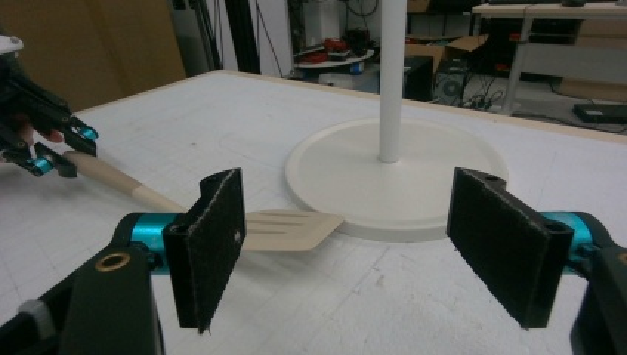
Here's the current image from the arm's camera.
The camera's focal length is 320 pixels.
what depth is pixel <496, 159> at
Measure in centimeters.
29.8 cm
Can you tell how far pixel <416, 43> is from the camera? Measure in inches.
103.3 in
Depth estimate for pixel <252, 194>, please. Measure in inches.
12.1 in
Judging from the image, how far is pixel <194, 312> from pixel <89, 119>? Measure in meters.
0.604 m
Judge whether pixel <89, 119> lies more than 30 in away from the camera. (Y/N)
N
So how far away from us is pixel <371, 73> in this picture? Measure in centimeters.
298.0 cm
